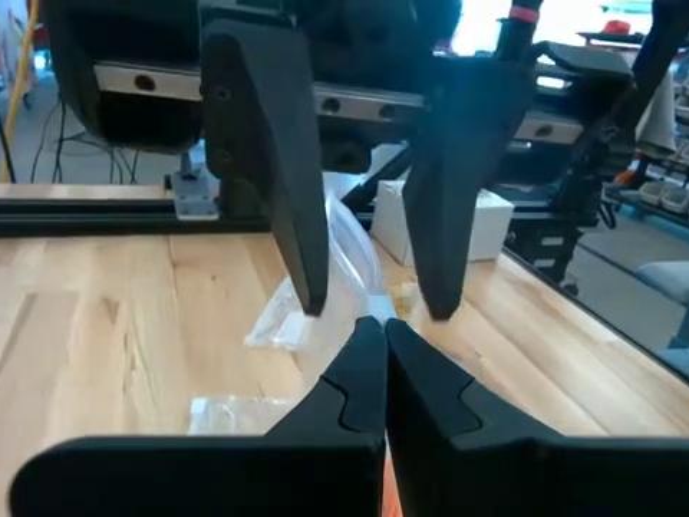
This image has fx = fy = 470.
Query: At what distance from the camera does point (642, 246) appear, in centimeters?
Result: Point (642, 246) sits about 289.1 centimeters away.
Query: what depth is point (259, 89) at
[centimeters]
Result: Approximately 12.6 centimeters.
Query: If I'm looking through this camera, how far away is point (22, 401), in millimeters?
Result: The camera is 317 millimeters from point (22, 401).
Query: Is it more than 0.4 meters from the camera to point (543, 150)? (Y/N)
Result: N
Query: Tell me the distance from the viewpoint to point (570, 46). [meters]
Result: Maybe 0.164 meters.
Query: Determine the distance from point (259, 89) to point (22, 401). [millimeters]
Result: Just about 313 millimeters.
